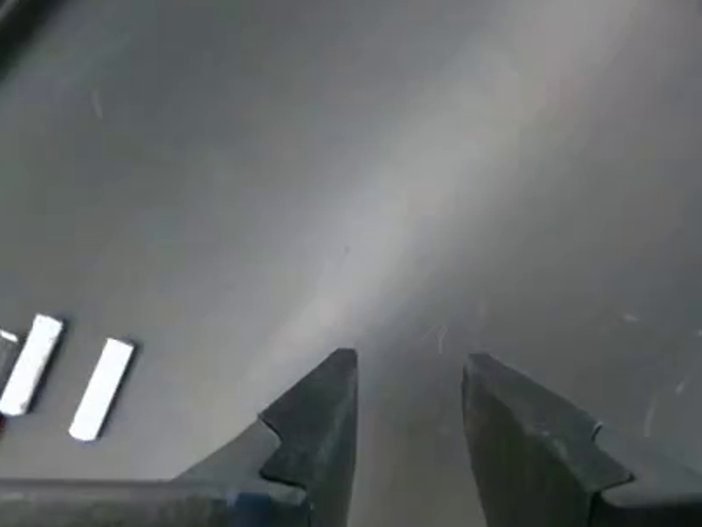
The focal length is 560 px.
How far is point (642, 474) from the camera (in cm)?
6.1
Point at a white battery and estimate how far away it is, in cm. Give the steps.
Location: (92, 413)
Endpoints: (80, 439), (122, 341)
Apparent span = sqrt((122 - 80)^2 + (439 - 341)^2) = 107 px
True span ≈ 4.2 cm
Depth = focal length * true span / apparent span = 560 * 4.2 / 107 = 22.0 cm
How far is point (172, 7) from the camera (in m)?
0.25
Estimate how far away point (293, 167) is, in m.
0.24
